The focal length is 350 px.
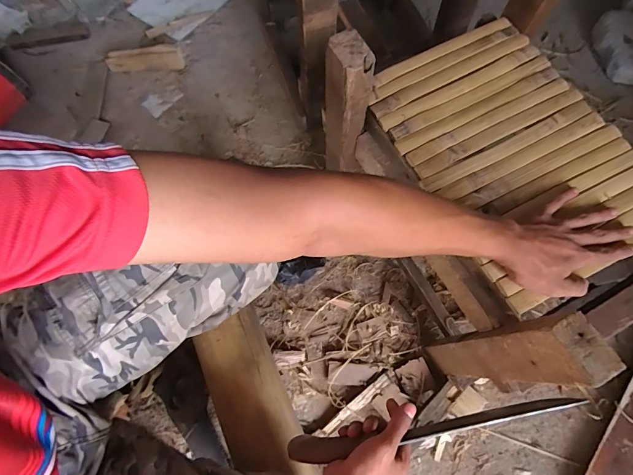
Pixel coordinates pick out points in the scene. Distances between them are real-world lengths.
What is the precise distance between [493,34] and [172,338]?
0.671m

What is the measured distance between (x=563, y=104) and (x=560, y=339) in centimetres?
37.6

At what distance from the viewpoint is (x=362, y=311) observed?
0.731 metres

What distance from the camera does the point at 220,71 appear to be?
3.161 ft

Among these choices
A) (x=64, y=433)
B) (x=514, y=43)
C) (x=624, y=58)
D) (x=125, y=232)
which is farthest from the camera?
(x=624, y=58)

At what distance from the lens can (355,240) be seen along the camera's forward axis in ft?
0.949

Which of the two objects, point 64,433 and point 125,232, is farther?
point 64,433

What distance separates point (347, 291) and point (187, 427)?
15.41 inches

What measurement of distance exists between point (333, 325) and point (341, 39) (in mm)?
514

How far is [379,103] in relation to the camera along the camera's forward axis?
523 mm

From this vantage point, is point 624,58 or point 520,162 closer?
point 520,162

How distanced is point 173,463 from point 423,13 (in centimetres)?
123.3

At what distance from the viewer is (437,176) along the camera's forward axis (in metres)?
0.481

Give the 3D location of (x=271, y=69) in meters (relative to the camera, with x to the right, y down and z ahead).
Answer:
(-0.121, -0.454, 0.960)

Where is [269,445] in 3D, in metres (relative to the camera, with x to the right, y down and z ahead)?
(-0.071, 0.313, 0.532)

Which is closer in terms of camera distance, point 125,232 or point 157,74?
point 125,232

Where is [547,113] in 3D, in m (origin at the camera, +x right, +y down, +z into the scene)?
(0.332, -0.178, 0.509)

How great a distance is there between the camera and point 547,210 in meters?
0.430

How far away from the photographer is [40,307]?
428 millimetres

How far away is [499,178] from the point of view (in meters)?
0.478

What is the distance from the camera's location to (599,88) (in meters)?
0.941

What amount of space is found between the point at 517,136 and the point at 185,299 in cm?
51.1

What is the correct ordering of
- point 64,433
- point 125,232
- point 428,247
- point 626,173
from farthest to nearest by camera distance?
point 626,173 → point 64,433 → point 428,247 → point 125,232
